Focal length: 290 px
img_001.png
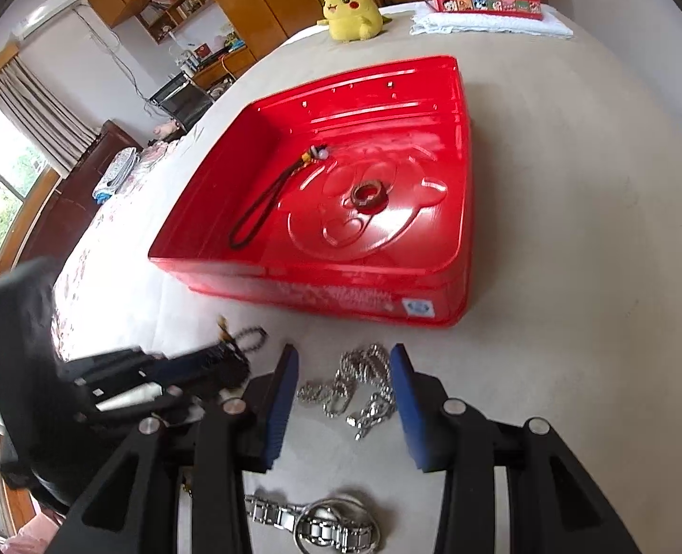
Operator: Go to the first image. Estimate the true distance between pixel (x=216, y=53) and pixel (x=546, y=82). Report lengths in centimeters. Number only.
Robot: 313.8
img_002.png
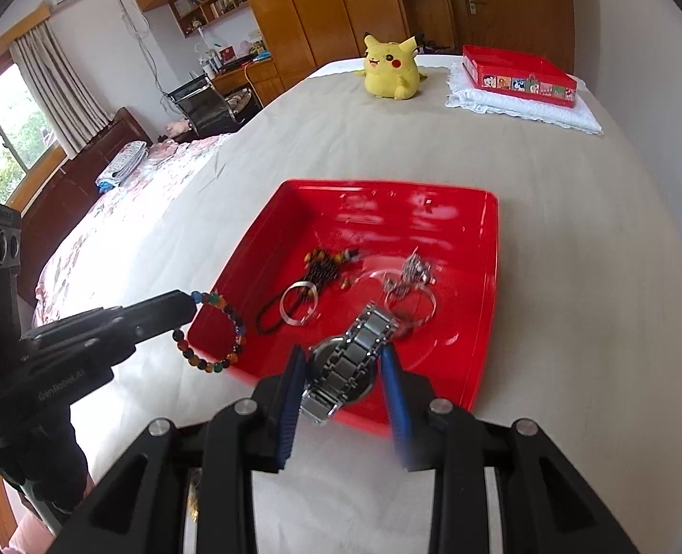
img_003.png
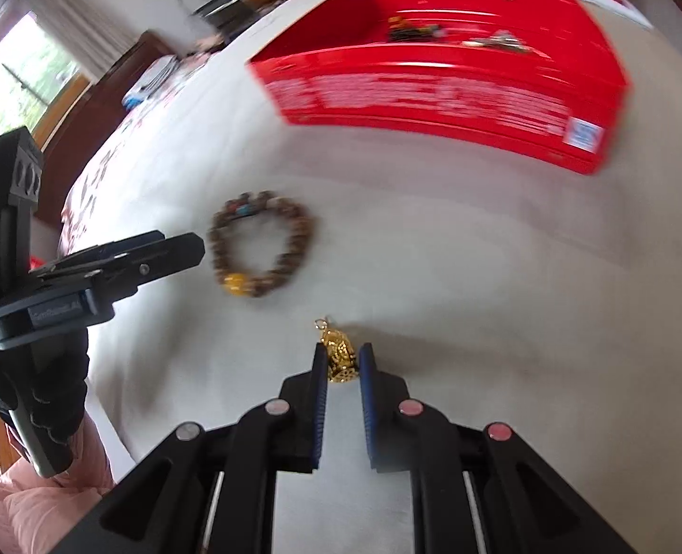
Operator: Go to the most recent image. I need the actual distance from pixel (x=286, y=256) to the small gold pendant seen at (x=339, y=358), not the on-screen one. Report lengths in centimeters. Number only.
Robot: 6.6
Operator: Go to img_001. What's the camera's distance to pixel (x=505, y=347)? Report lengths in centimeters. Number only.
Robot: 14.3
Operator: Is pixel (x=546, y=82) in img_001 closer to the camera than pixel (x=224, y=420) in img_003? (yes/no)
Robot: No
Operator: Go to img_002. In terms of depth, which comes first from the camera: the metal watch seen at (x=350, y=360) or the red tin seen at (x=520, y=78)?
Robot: metal watch
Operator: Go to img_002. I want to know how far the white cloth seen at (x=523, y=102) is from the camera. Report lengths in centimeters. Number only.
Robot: 41.9
